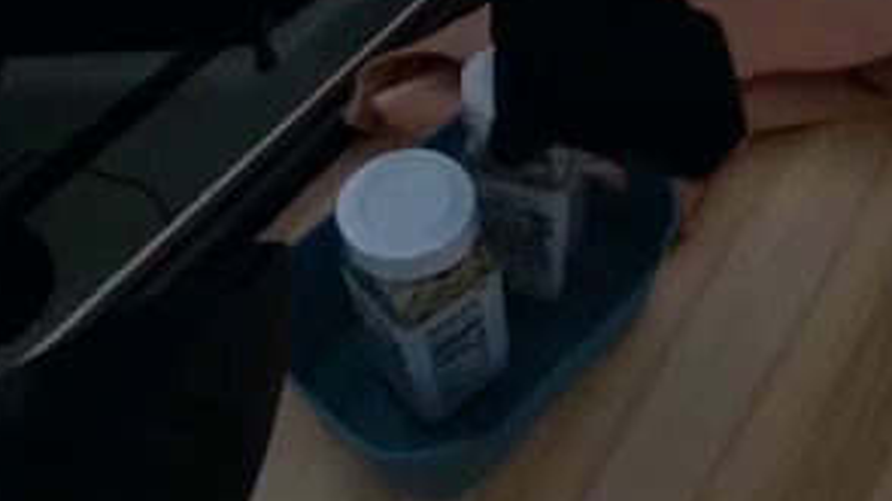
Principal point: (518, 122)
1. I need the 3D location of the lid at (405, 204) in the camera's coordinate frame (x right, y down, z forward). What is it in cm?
(-3.5, 2.6, 31.2)
